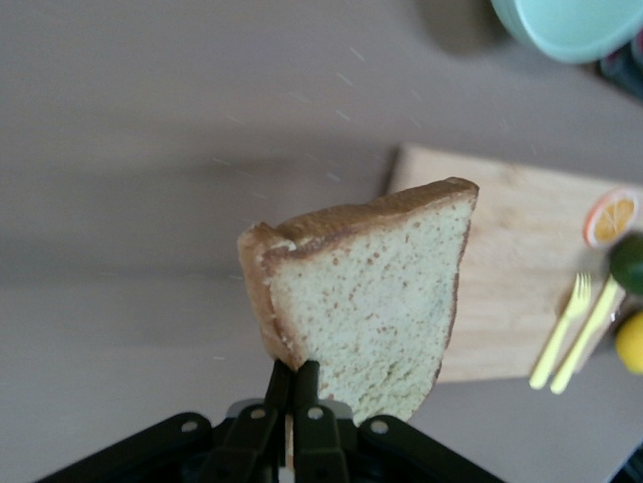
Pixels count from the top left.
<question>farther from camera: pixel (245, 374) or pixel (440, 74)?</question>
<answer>pixel (245, 374)</answer>
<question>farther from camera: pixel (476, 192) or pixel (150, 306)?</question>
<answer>pixel (150, 306)</answer>
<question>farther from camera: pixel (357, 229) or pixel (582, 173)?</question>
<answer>pixel (582, 173)</answer>
